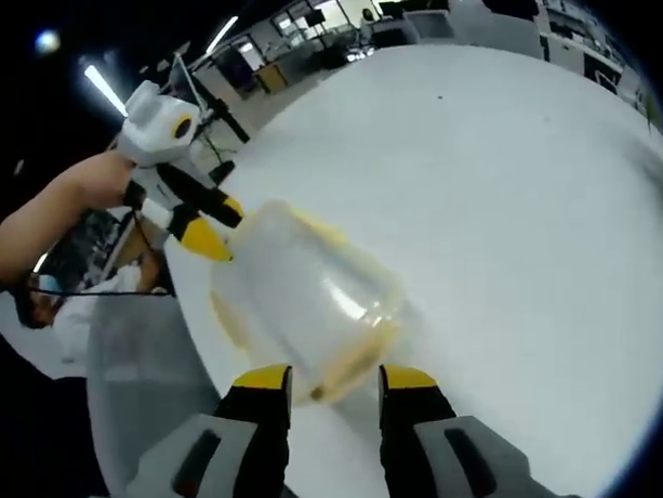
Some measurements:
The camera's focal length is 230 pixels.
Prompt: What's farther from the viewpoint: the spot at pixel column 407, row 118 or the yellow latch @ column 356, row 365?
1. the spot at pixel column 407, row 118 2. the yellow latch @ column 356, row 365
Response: 1

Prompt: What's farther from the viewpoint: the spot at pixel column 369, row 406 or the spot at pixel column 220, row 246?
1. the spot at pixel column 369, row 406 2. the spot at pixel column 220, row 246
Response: 2

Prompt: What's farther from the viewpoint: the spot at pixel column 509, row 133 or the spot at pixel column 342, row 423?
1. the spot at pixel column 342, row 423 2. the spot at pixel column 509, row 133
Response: 2

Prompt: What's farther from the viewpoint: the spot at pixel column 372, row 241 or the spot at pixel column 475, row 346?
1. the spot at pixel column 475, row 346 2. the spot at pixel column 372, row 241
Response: 2

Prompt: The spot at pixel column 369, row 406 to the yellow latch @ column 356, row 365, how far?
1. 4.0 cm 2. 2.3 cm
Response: 1

